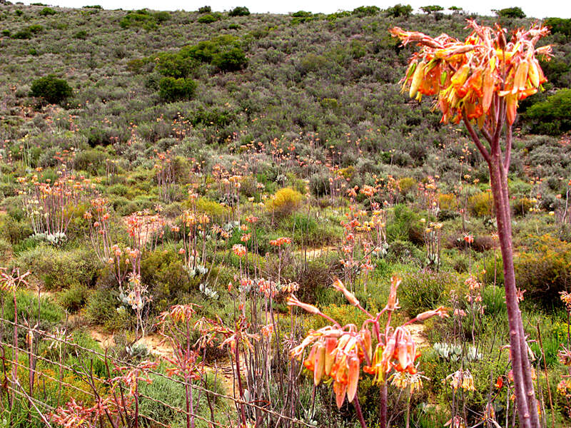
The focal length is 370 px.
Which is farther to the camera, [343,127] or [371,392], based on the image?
[343,127]

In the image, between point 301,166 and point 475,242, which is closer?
point 475,242

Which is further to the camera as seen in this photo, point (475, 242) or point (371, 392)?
point (475, 242)

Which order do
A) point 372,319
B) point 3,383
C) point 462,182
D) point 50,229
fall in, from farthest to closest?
1. point 462,182
2. point 50,229
3. point 3,383
4. point 372,319

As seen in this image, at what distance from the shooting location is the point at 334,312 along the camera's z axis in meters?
3.34

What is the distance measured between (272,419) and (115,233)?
189 inches

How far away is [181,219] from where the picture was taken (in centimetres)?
645

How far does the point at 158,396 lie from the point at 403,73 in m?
19.2

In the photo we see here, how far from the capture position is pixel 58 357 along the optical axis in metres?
3.13

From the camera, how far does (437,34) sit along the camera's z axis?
19969mm

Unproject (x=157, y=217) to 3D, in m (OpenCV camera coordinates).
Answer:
(-1.54, 0.04, 4.50)

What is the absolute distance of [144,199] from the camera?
8469 millimetres

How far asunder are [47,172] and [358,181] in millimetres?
7828

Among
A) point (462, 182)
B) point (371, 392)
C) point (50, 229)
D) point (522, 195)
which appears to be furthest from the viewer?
point (462, 182)

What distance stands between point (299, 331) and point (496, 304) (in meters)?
2.71

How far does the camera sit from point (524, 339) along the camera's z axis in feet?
2.79

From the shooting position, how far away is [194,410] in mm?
2615

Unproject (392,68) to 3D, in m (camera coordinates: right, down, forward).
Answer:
(5.46, -7.47, 19.19)

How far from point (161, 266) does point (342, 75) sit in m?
17.1

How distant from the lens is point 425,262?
5.47 m

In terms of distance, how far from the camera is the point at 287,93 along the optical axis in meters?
17.4

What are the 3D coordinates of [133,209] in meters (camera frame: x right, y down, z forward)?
(-3.16, -0.10, 7.80)

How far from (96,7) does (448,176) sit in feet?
133
